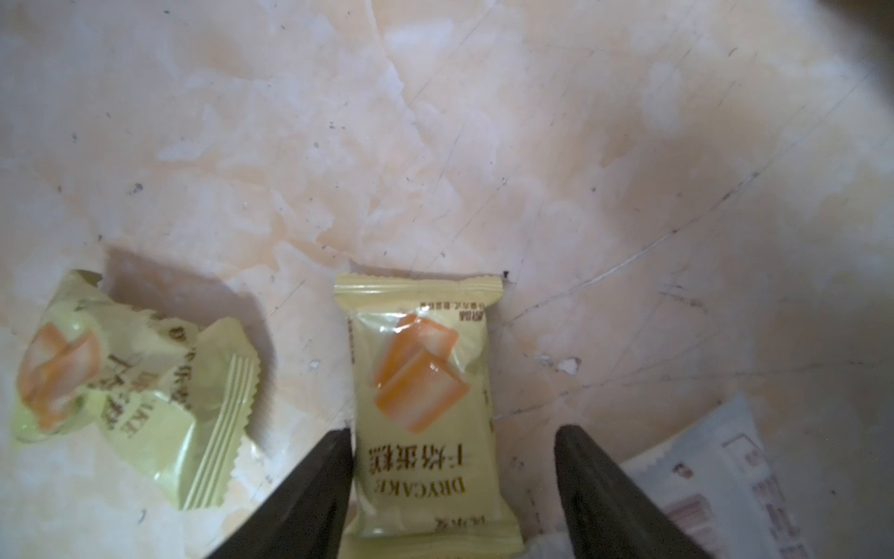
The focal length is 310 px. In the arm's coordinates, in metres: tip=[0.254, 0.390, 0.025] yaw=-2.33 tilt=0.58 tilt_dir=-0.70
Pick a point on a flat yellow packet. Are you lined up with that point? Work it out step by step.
Flat yellow packet: pixel (421, 388)
Spot straight below the gripper: (451, 453)
Gap right in the picture: about -0.008 m
Gap up in the picture: about 0.020 m
Picture right, in the arm's axes = (cos(yaw), sin(yaw)) = (cos(-2.33), sin(-2.33)) = (-0.688, -0.725)
Picture up, in the arm's axes = (-sin(yaw), cos(yaw)) = (0.725, -0.688)
Move = gap right * picture right + gap up * picture up = -0.008 * (-0.688, -0.725) + 0.020 * (0.725, -0.688) = (0.020, -0.008) m
Target = tip + move = (0.254, 0.390) + (0.020, -0.008) = (0.274, 0.382) m
Length of the move = sqrt(0.020^2 + (-0.008)^2) = 0.022 m
Lined up (within 0.02 m)? 0.022 >= 0.02, so no
